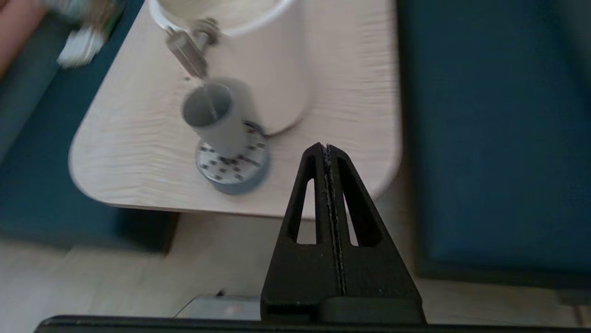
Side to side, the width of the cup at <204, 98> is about 6.8 cm.
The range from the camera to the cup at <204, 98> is 43.5 cm.
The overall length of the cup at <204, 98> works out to 11.8 cm.
